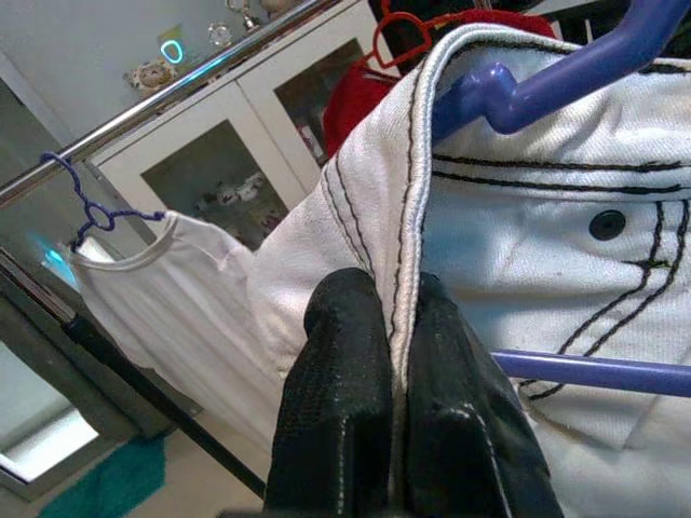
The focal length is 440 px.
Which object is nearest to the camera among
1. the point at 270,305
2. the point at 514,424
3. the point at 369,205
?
the point at 514,424

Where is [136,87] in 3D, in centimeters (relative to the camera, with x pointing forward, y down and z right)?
(115.3, -46.3, -57.4)

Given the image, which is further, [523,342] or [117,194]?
[117,194]

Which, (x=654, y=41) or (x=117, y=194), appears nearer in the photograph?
(x=654, y=41)

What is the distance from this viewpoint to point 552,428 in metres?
0.133

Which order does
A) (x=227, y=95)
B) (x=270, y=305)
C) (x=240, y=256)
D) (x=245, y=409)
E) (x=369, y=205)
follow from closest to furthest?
(x=369, y=205) → (x=270, y=305) → (x=240, y=256) → (x=245, y=409) → (x=227, y=95)

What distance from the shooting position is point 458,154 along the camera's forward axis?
105 millimetres

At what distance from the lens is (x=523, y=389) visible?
12.5 centimetres

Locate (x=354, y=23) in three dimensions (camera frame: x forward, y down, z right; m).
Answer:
(0.965, -0.531, 0.009)

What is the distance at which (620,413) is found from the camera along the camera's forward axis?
0.406 ft

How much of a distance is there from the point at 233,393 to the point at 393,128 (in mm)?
645

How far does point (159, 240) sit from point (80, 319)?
0.573 ft

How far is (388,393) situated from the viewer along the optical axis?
0.061 metres

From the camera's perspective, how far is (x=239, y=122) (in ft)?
3.143

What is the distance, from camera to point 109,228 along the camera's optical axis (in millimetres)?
550

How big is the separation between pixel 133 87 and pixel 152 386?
88.3cm

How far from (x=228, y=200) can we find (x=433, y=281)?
1.066 metres

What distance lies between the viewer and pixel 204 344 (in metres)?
0.597

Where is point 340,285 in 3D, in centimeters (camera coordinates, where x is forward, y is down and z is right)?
(7.9, 0.5, -0.2)

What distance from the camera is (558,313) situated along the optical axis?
121 mm

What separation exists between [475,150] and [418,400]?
65mm

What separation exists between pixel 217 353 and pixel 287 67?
2.168ft

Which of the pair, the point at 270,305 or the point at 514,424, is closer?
the point at 514,424
